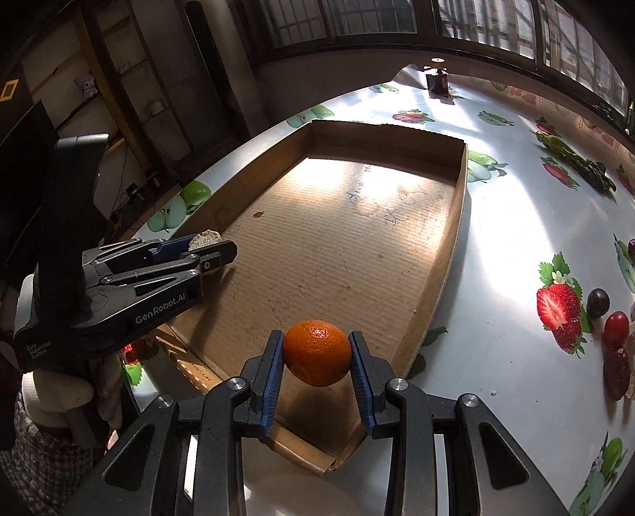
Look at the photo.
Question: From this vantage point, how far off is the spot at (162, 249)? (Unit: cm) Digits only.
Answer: 16.7

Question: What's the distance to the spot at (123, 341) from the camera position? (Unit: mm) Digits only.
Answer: 86

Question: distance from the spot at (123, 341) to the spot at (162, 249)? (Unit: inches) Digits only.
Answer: 4.0

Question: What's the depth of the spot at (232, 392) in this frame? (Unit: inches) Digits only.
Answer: 2.8

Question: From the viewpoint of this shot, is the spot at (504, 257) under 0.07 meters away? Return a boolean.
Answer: false

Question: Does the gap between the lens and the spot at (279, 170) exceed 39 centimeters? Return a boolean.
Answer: false

